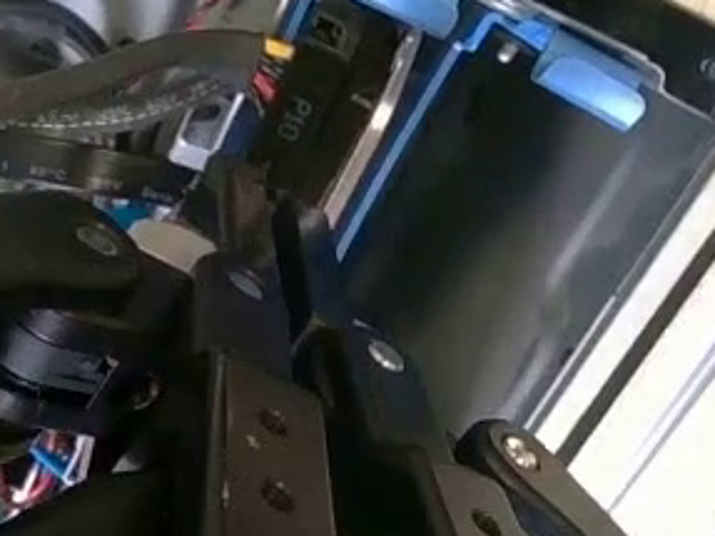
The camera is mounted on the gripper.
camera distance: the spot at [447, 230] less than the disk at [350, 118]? no
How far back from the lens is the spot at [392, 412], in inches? 4.5 in
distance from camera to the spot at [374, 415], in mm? 114 mm
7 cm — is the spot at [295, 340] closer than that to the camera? no
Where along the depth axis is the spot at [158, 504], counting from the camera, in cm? 8.7 cm
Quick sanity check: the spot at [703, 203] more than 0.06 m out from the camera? yes
